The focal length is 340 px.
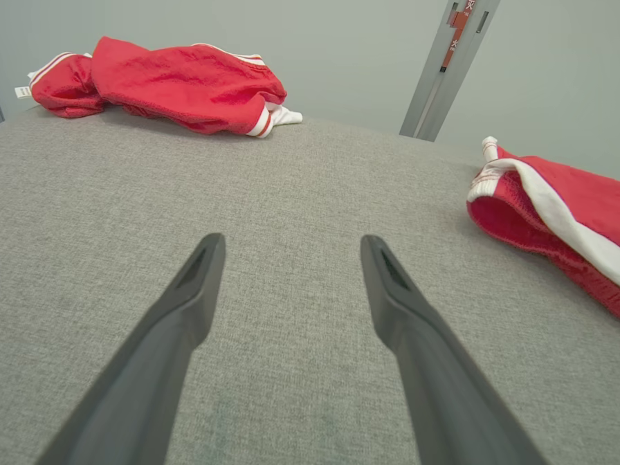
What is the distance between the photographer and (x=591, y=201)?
253 millimetres

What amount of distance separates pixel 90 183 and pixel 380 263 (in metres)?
0.24

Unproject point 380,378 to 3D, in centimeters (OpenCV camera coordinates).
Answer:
(3.5, 7.4, 17.5)

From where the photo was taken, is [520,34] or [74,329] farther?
[520,34]

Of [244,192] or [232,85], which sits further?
[232,85]

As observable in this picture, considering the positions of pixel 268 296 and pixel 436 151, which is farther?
pixel 436 151

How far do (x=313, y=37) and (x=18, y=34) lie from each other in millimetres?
638

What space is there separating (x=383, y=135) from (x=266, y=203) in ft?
0.74

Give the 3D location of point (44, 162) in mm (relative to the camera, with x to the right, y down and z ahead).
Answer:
(-214, -56, 252)

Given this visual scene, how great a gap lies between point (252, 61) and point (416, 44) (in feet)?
1.33

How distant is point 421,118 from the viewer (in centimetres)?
72.5

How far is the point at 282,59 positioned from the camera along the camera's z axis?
0.66m

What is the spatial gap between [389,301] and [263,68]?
35.8cm

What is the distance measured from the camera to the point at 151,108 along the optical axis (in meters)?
0.30

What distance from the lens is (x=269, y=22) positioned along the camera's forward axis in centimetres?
62.4

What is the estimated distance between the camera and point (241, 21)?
0.62m

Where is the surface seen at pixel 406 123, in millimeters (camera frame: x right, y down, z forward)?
(204, -232, 732)

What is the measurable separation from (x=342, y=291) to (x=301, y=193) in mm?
98

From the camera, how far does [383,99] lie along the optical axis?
70.4 cm

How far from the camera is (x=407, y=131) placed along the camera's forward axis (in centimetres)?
74.2

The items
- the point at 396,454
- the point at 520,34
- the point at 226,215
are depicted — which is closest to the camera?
the point at 396,454

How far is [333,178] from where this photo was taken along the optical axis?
30.0 cm

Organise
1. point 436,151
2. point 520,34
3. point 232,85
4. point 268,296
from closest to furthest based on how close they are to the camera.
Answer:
1. point 268,296
2. point 232,85
3. point 436,151
4. point 520,34
